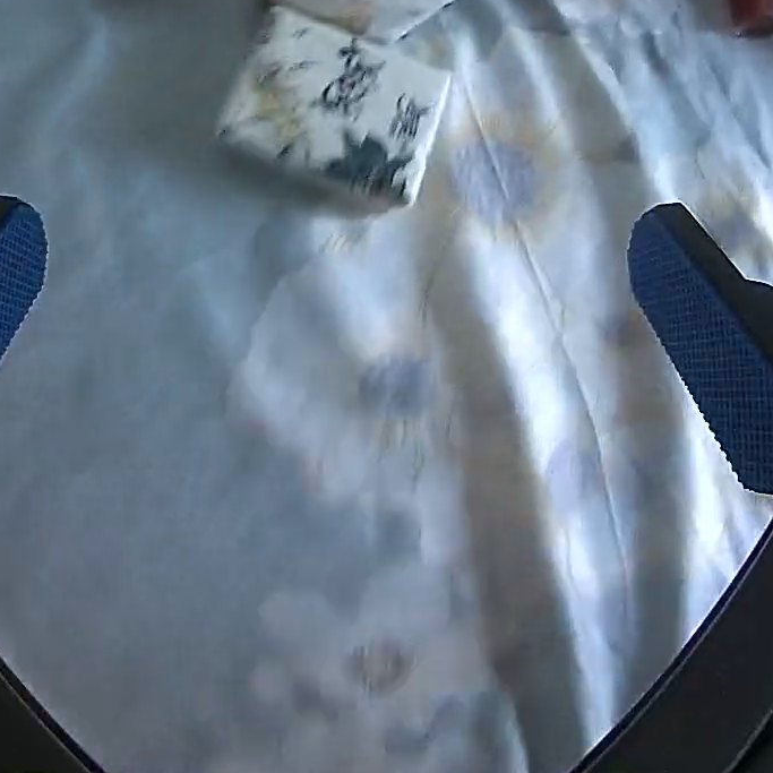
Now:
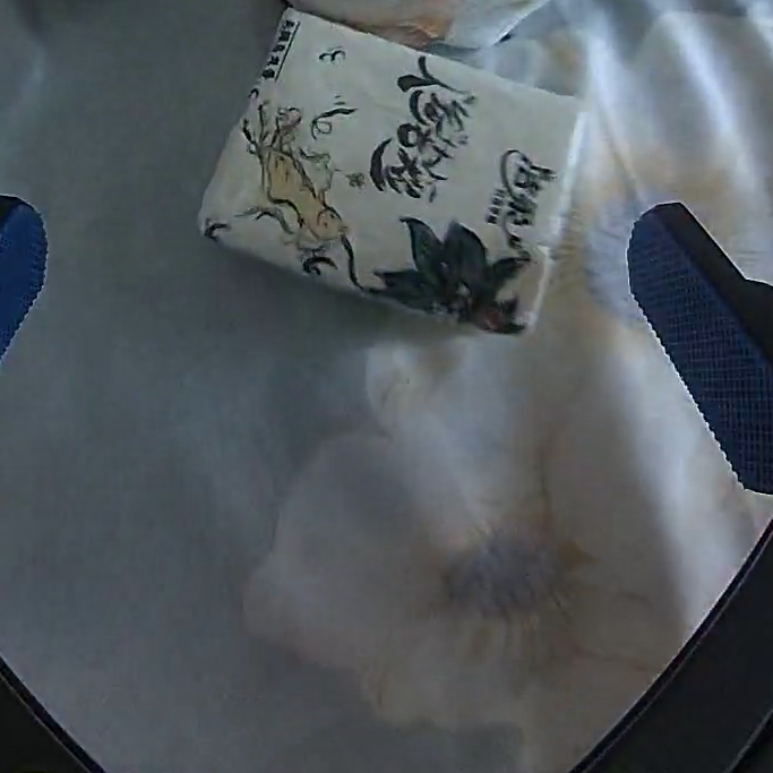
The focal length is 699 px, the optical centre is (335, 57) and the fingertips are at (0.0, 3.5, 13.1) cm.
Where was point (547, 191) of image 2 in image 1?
[423, 121]
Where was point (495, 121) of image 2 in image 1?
[395, 79]
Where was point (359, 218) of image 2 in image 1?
[313, 127]
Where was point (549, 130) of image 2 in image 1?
[428, 88]
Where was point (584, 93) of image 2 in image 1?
[453, 72]
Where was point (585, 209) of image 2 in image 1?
[449, 142]
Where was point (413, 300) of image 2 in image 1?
[343, 178]
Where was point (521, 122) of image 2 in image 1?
[411, 81]
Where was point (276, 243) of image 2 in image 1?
[262, 140]
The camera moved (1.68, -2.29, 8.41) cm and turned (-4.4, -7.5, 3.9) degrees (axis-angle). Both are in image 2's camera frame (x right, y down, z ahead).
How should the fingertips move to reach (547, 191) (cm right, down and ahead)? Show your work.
Same point in image 1: (423, 121)
Lens distortion: small
Corrected for the turn = (423, 121) rotated by (4.4, 7.5, -3.9) degrees = (520, 59)
Disparity in y = 59 - 191 = -132 px
Pixels from centre = 59 - 57 = 2 px
Depth = (focal length * move down - pixels from centre * move ahead) / disparity = (699 * (-2.29) - 2 * 8.41) / (-132) = (-1600.71 - 16.82) / (-132) = -1617.53 / (-132) = 12.3 cm
Right of the camera ~ 3.9 cm
Down from the camera ~ 2.5 cm
From the fingertips = (right, down, depth) - fingertips = (3.9, 2.5, 12.3) - (0.0, 3.5, 13.1) = (3.9, -1.0, -0.8) cm
Would closing now pinch that exact spot? maybe
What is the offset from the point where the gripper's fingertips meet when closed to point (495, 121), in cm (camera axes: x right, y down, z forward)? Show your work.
Same point in image 1: (395, 79)
Lens distortion: small
Corrected for the turn = (395, 79) rotated by (4.4, 7.5, -3.9) degrees = (488, 18)
Disparity in y = 18 - 121 = -103 px
Pixels from centre = 18 - 57 = -39 px
Depth = (focal length * move down - pixels from centre * move ahead) / disparity = (699 * (-2.29) - (-39) * 8.41) / (-103) = (-1600.71 - (-327.99)) / (-103) = -1272.72 / (-103) = 12.4 cm
Right of the camera = (x - centre x) * depth / focal length = (495 - 335) * 12.4 / 699 = 2.8 cm
Down from the camera = (y - centre y) * depth / focal length = (121 - 57) * 12.4 / 699 = 1.1 cm
From the fingertips = (right, down, depth) - fingertips = (2.8, 1.1, 12.4) - (0.0, 3.5, 13.1) = (2.8, -2.4, -0.7) cm
Would closing now pinch that exact spot? no
